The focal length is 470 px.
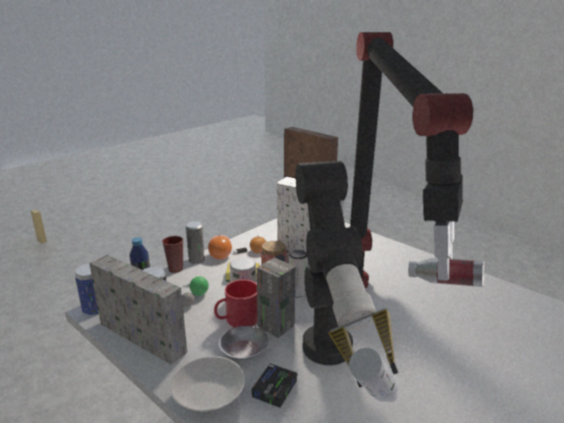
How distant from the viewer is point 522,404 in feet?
3.318

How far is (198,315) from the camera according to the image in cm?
129.5

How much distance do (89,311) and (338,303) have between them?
28.93 inches

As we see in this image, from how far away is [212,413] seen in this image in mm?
990

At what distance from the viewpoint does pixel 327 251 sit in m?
1.004

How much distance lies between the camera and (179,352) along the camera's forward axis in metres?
1.133

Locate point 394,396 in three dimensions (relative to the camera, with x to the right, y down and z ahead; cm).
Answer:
(19.8, 32.9, 83.9)

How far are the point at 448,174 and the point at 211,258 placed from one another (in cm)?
99.0

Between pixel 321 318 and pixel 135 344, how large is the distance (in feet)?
1.553

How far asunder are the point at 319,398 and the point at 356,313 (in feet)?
0.824

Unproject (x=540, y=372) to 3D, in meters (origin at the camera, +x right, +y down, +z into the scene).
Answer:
(0.601, 0.375, 1.101)

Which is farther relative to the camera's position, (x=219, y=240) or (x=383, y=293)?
(x=219, y=240)

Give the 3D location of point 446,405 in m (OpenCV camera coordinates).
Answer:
(0.352, 0.415, 1.009)

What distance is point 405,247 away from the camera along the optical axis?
1.659 metres

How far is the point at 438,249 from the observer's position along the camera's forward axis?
0.792 metres

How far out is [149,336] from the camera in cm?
113.3

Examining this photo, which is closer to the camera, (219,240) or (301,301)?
(301,301)

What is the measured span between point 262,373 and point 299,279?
0.347 meters

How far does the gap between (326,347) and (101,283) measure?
1.888 feet

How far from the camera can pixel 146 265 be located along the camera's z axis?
138.9cm
